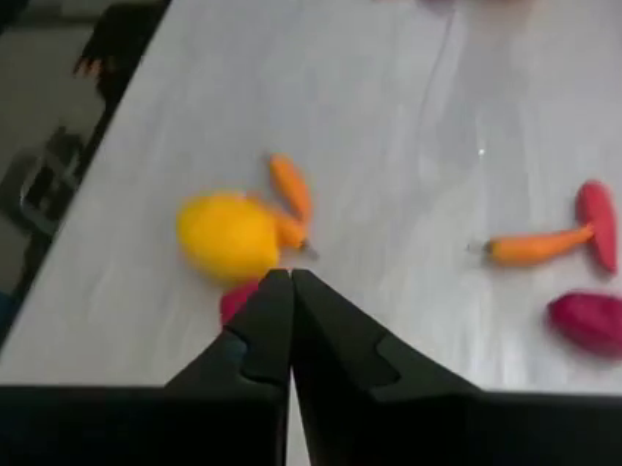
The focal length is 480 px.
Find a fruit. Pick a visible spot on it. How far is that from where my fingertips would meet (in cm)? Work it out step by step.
Where the fingertips would meet: at (293, 286), depth ≈ 10.9 cm
Fruit: at (228, 243), depth ≈ 26.5 cm
Forward = object depth − fingertip depth = 26.5 − 10.9 = 15.6 cm
Right of the fingertips ≈ -2.1 cm
Down from the fingertips ≈ 0.3 cm
Distance = √(forward² + right² + down²) = √(15.6² + (-2.1)² + 0.3²) = 15.7 cm
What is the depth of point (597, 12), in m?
0.363
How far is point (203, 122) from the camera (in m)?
0.387
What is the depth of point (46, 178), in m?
0.341
